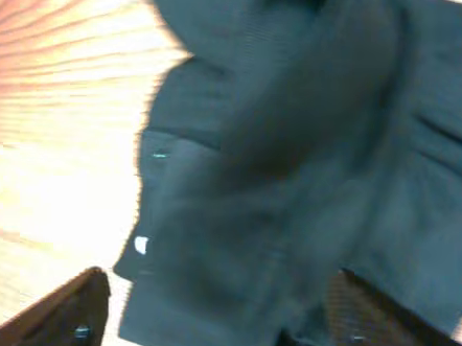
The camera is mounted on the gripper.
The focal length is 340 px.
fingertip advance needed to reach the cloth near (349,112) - 10.5cm
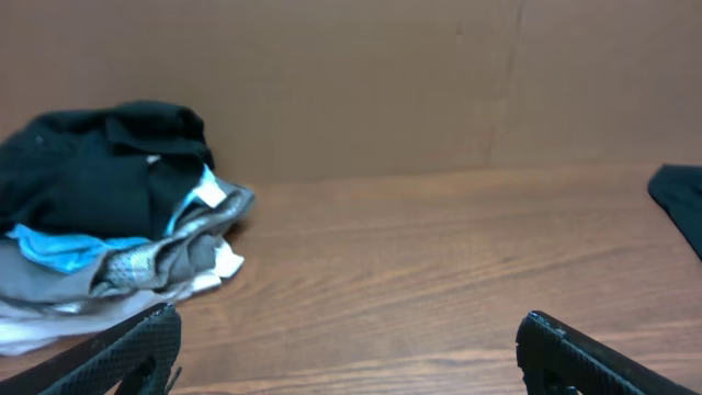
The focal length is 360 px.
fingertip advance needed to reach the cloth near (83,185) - 22.2cm
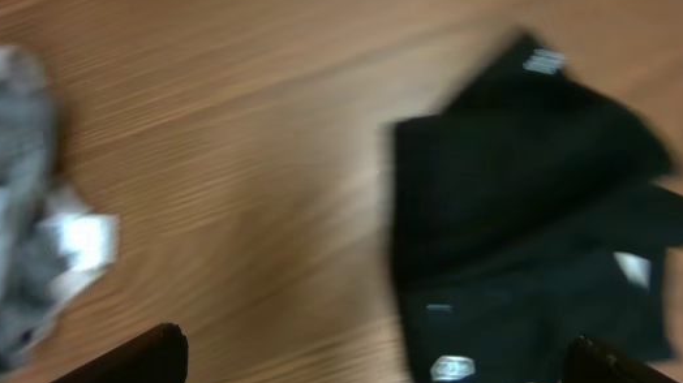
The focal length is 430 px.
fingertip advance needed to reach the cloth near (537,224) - 19.6cm
